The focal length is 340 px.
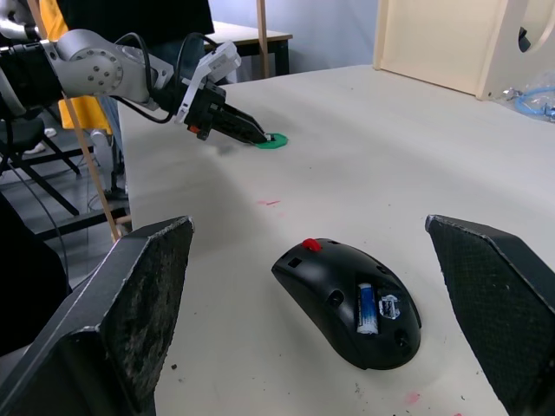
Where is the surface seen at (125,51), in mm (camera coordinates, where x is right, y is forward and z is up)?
(-176, 395, 178)

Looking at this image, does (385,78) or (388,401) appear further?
(385,78)

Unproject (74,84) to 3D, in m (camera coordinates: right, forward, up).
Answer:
(-0.221, 0.370, 0.131)

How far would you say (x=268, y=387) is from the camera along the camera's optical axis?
0.184 m

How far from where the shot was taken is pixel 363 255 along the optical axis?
23.3 centimetres

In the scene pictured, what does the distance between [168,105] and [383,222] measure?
0.990ft

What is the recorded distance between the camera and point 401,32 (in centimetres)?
75.7

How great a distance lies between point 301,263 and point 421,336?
0.086 meters

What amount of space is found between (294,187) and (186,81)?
198 mm

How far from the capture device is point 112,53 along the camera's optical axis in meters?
0.376

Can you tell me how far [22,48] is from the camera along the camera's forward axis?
13.42 inches

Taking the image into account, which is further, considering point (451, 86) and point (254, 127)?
point (451, 86)

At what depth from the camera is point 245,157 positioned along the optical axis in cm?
43.7

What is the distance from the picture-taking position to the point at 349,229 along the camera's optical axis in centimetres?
30.1

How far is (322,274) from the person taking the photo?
0.217 meters

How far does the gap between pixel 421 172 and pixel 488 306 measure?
337mm

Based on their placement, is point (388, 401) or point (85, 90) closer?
point (388, 401)

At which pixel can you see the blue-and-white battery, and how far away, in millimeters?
(366,308), 195 millimeters
